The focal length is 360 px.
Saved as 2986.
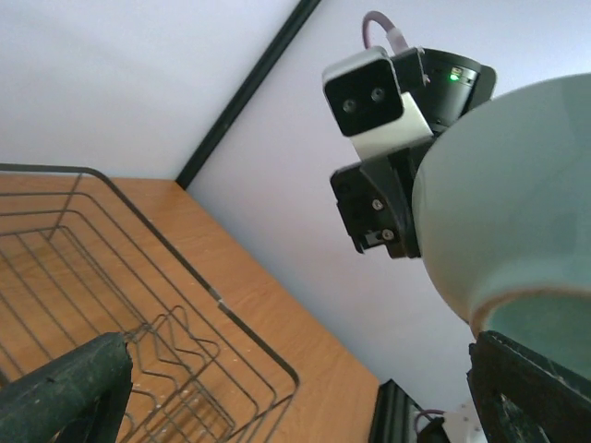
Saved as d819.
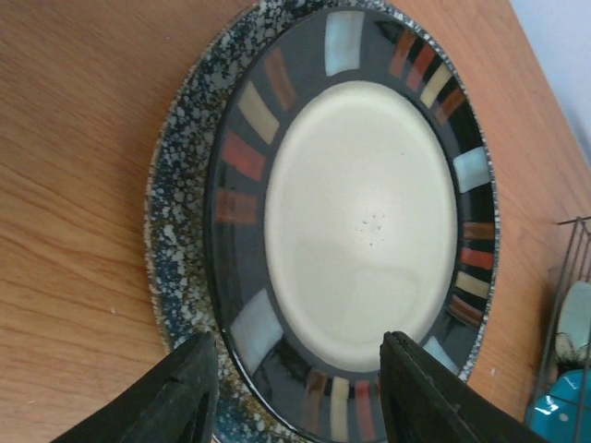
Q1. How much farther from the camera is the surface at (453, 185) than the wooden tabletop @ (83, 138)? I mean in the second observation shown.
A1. 4.4 in

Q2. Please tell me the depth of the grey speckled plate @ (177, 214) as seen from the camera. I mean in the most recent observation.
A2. 5.6 in

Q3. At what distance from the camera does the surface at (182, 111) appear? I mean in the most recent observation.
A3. 5.5 in

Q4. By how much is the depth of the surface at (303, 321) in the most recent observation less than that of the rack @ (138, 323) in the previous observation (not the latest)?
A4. 12.6 in

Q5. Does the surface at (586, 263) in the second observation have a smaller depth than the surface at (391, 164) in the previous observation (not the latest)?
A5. No

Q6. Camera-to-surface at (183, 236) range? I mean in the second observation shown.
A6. 5.7 in

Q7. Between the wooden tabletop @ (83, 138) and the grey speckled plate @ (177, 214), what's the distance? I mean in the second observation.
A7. 1.8 in

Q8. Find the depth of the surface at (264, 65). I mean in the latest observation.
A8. 5.6 in

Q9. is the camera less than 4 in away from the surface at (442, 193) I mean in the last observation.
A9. No

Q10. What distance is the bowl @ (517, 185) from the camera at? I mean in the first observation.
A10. 4.5 in

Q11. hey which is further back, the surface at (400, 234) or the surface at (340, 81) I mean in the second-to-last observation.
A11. The surface at (340, 81)

